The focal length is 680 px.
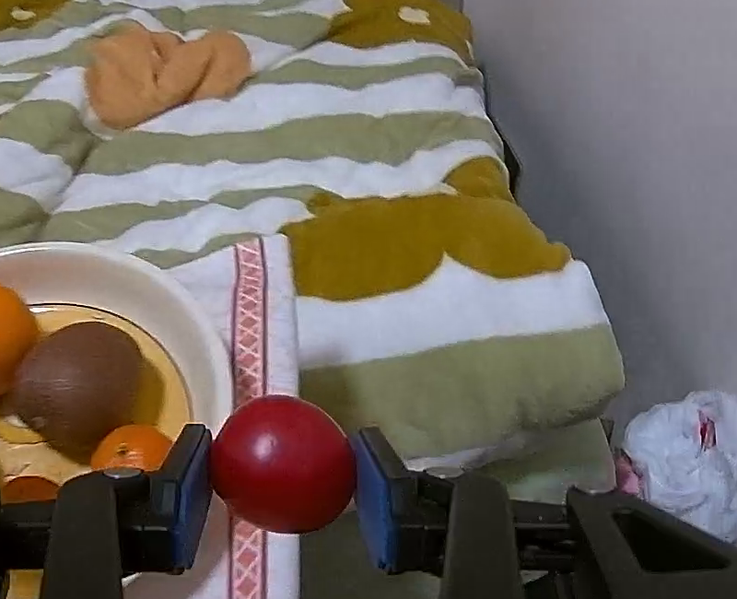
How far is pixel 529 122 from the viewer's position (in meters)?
1.05

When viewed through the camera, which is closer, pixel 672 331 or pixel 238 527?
pixel 238 527

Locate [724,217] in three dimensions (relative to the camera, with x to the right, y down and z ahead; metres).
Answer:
(0.350, -0.077, 0.606)

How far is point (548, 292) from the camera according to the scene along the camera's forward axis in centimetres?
48.5

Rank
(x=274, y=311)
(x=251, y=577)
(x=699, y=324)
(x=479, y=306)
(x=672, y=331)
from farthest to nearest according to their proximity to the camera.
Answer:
(x=672, y=331) → (x=699, y=324) → (x=479, y=306) → (x=274, y=311) → (x=251, y=577)

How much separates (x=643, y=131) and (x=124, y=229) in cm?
57.7

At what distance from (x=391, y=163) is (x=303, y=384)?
1.111 ft

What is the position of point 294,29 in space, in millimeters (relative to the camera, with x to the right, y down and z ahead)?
(-97, -378, 913)

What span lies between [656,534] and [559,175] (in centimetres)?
93.8

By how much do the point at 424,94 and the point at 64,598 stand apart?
799mm

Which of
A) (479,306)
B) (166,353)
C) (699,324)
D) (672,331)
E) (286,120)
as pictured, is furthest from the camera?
(286,120)

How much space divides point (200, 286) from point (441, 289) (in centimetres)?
18.1

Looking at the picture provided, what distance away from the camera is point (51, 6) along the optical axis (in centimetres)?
102.8

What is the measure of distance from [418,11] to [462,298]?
26.93 inches

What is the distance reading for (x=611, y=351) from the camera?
18.84 inches

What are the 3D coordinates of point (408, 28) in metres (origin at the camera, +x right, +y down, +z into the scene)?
(0.066, -0.395, 0.957)

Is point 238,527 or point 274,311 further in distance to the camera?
point 274,311

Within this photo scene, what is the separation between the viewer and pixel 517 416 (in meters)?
0.47

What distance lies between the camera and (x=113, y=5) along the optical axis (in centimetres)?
96.4

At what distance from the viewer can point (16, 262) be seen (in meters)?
0.32

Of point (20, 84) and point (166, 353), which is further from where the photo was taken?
point (20, 84)

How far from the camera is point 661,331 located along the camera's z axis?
0.74 metres

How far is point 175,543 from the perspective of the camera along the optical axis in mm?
97
